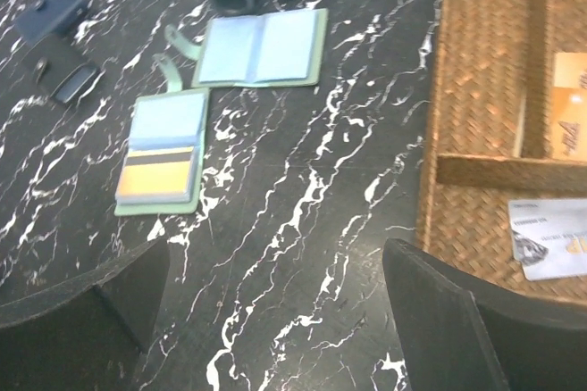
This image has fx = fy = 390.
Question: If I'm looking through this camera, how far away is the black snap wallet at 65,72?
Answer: 51.3cm

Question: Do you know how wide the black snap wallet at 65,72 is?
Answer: 7.0cm

